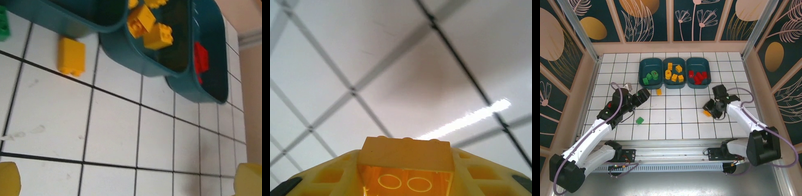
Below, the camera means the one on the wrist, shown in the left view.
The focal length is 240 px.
Edge to edge, the loose yellow brick seen at (71, 56) spans 3.6 centimetres.
The distance between the camera and the loose yellow brick seen at (71, 56) comes out to 28.8 centimetres.
